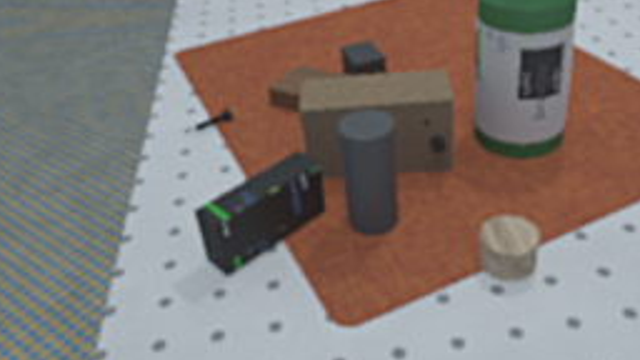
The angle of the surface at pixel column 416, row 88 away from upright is 89 degrees.
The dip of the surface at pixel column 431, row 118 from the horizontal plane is 90 degrees.
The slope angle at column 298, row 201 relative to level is 90 degrees.
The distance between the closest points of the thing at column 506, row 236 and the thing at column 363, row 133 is 0.06 m.
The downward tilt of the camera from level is 37 degrees.
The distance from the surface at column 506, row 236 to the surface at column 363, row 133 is 0.11 m.
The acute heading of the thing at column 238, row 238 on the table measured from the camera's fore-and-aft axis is 53 degrees.
